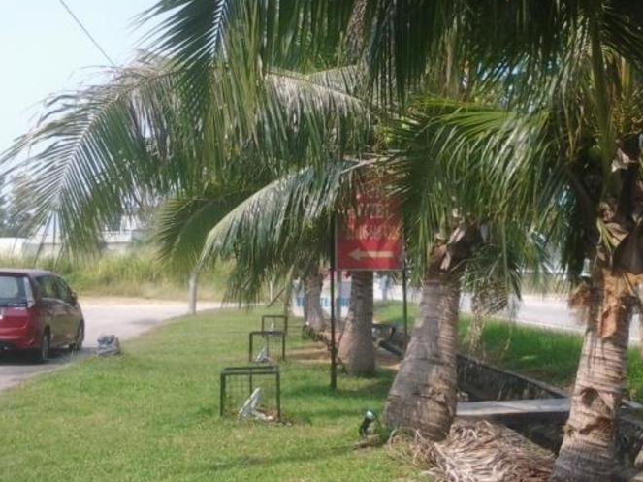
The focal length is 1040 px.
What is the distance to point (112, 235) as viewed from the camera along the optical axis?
24.4 ft

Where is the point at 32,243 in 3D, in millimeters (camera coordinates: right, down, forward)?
(-1846, 18, 6746)

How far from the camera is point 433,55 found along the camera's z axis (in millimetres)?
4129

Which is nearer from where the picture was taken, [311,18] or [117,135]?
[311,18]

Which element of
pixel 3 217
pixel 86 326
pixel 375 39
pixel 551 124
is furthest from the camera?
pixel 86 326

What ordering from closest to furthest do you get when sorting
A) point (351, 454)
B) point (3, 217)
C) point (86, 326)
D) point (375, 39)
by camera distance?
1. point (375, 39)
2. point (3, 217)
3. point (351, 454)
4. point (86, 326)

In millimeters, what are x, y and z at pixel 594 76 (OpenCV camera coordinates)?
(1101, -666, 4141)

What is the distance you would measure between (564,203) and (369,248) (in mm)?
6429

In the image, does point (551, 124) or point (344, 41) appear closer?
point (344, 41)

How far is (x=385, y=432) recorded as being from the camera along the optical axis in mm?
9726

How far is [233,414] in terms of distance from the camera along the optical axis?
11.5 m

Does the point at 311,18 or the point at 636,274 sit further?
the point at 636,274

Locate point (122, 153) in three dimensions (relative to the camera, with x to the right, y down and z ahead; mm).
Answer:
(-1296, -571, 6848)

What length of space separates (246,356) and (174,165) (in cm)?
1275

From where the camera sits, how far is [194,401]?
12.8 meters

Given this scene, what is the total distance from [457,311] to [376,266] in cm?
304

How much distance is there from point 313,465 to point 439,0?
5.64 m

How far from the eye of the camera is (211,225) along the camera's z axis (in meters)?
14.9

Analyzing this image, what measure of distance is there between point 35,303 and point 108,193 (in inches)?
505

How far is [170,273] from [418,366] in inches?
283

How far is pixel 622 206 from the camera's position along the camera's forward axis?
5645 mm

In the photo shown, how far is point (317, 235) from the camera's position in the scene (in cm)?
1350

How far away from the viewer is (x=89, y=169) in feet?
21.5
